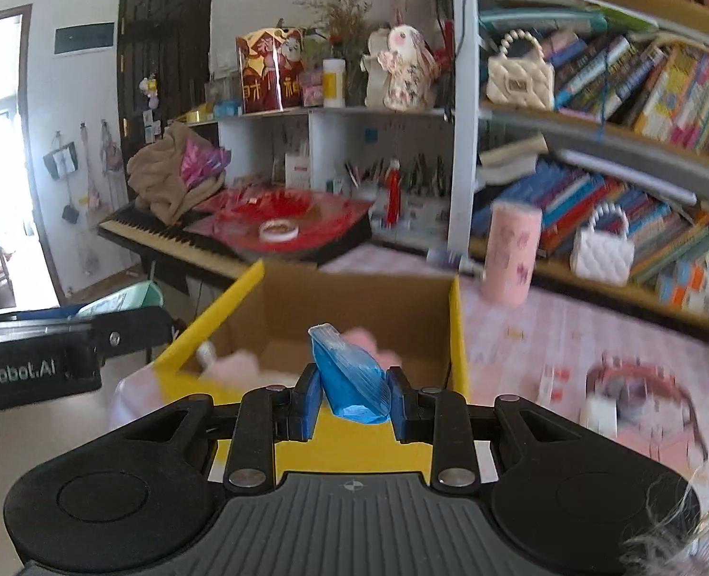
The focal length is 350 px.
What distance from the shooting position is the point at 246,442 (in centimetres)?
6.7

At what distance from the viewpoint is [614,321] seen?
20.00 inches

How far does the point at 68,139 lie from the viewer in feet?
5.289

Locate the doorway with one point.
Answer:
[1, 155]

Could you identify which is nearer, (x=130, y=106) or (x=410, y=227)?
(x=410, y=227)

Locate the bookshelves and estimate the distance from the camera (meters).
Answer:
[625, 129], 0.430 meters

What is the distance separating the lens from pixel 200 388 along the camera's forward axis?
0.788ft

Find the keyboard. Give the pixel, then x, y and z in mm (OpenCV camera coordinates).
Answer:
[183, 238], at (-421, -123, 802)

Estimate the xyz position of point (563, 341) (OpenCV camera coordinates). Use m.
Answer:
(0.314, 0.080, 0.464)

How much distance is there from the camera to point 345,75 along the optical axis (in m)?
0.757

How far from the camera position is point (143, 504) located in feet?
0.141

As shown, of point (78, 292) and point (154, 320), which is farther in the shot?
point (78, 292)

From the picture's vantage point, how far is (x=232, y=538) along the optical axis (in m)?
0.040

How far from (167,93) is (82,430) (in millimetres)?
1686

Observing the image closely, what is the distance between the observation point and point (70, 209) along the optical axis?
5.781ft

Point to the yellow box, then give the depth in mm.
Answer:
(457,335), 295 mm

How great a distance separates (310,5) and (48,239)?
2204 mm

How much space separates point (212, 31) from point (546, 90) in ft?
4.604

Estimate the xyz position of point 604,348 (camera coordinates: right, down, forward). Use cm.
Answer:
(38.6, 9.2, 44.4)

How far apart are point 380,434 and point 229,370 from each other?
0.488 ft

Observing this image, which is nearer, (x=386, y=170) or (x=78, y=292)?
(x=386, y=170)
